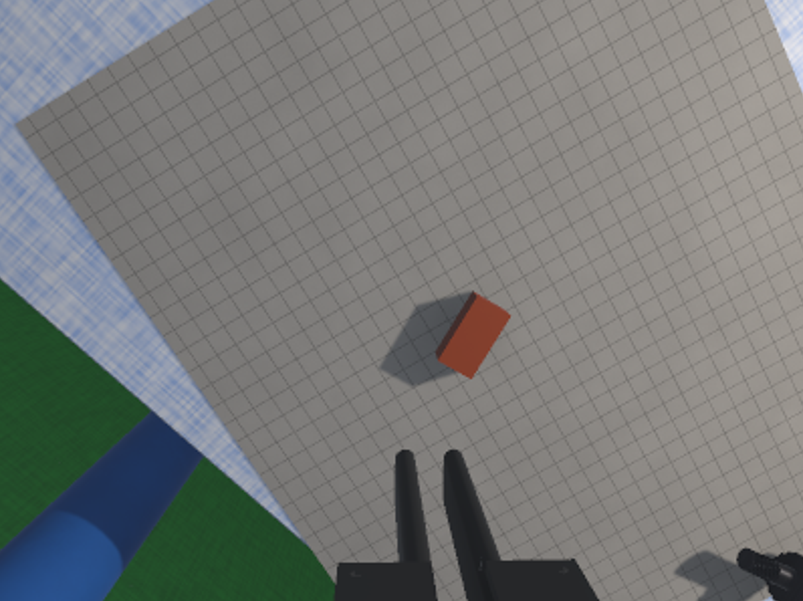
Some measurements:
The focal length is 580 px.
In the end effector frame, what up/down move lines me up with the bolt? down 18.0 cm
What's the tool-frame vertical offset between the gripper's line and pixel (140, 287)? up 2.4 cm
What's the offset between my fingertips and pixel (461, 154), per axis of my own frame? right 4.0 cm, up 10.7 cm, forward 23.0 cm
What distance along the pointing axis separates the jaws from the block? 21.4 cm
How far must the jaws travel forward to reach the level of the bolt? 21.3 cm
What's the lateral misalignment of the bolt relative to the jaws? right 27.1 cm
